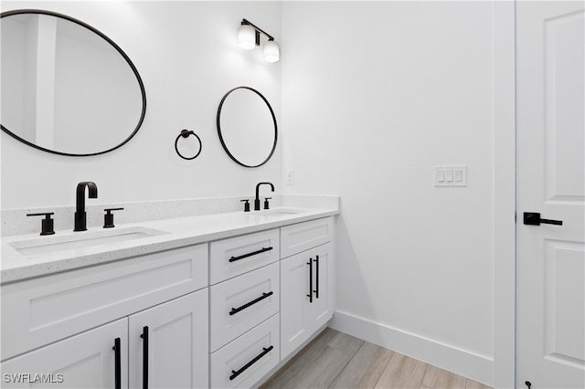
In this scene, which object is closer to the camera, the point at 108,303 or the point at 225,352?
the point at 108,303

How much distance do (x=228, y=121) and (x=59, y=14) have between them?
98 cm

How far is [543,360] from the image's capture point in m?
1.46

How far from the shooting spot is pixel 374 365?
5.72 ft

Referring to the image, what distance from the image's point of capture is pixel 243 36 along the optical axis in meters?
2.00

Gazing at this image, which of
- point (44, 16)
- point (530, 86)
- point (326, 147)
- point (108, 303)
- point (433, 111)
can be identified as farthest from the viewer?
point (326, 147)

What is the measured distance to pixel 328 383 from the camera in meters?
1.59

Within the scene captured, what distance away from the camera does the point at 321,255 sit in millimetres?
1936

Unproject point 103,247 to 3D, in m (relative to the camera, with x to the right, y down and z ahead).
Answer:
(-0.59, 0.16, 0.92)

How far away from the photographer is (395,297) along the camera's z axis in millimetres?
1910

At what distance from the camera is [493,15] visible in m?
1.55

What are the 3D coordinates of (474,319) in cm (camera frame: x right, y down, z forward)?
(102, 69, 164)

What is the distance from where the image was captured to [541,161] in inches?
57.2

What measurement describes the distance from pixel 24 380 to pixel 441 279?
1.86 meters

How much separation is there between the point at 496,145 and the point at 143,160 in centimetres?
186

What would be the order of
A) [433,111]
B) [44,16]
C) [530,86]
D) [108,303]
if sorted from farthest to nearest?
[433,111] → [530,86] → [44,16] → [108,303]

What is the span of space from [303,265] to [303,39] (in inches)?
68.2

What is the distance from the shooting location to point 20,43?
3.84 ft

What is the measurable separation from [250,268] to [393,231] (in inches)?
39.5

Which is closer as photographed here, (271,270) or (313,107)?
(271,270)

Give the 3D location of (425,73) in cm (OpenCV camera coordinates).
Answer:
(80, -73, 177)

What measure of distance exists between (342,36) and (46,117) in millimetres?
1827

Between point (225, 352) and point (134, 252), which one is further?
point (225, 352)
